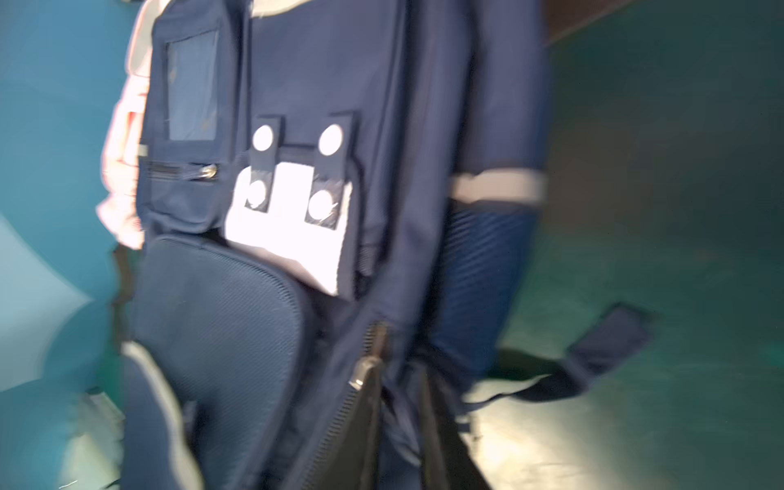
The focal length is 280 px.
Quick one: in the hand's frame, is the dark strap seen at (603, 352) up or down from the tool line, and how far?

down 56 mm

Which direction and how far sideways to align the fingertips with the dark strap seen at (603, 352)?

right 140 mm

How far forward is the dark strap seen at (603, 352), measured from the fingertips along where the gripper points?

70 mm

